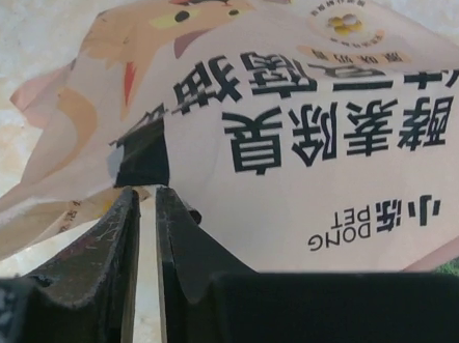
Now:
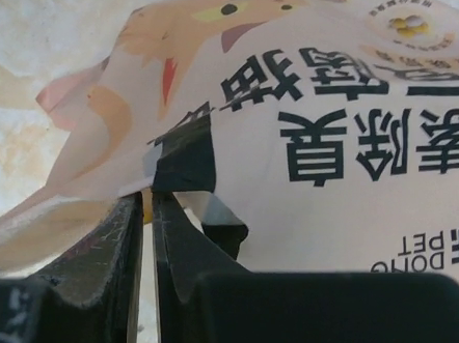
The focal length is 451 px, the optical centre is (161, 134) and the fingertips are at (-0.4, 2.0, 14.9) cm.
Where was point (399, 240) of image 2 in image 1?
[331, 215]
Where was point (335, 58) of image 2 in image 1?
[272, 61]
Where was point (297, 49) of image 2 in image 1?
[239, 54]
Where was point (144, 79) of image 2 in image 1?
[108, 81]
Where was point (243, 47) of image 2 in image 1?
[193, 53]
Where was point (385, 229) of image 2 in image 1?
[319, 207]
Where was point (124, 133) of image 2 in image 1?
[90, 133]
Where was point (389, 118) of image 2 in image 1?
[319, 112]
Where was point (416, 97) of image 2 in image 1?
[342, 93]
